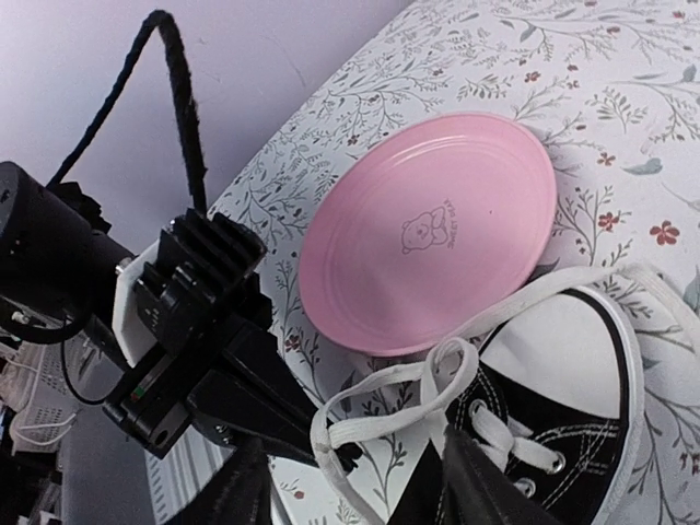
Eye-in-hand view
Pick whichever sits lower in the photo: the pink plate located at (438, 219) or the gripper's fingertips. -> the gripper's fingertips
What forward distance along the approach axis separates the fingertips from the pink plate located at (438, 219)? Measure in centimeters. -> 18.4
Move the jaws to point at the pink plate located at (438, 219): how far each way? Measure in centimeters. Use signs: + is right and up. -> [+6.1, +0.4]
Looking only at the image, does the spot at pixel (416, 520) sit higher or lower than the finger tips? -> lower
